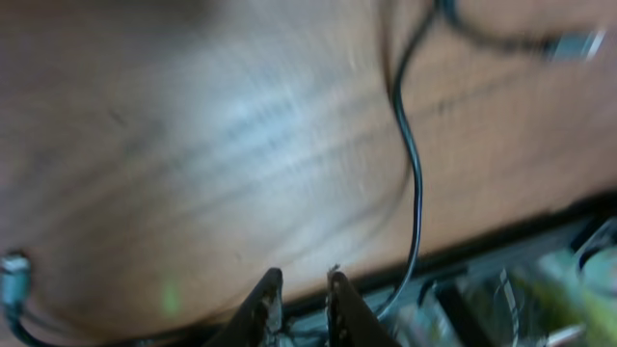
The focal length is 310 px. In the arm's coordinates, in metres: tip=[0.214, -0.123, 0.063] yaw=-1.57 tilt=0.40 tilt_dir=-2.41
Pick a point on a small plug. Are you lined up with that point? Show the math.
Small plug: at (576, 44)
Spot straight below the gripper: (264, 140)
Gap right in the image: about 0.165 m
Gap up in the image: about 0.030 m
Image right, in the arm's axes = (cos(yaw), sin(yaw)) = (cos(-1.57), sin(-1.57)) = (0.001, -1.000)
Image up, in the arm's axes = (-sin(yaw), cos(yaw)) = (1.000, 0.001)
Move = gap right * image right + gap up * image up = 0.165 * (0.001, -1.000) + 0.030 * (1.000, 0.001) = (0.030, -0.165) m
New position = tip + move = (0.214, -0.123) + (0.030, -0.165) = (0.244, -0.288) m
Length of the move = sqrt(0.030^2 + (-0.165)^2) = 0.168 m
Lined up (within 0.02 m)? 0.168 >= 0.02, so no
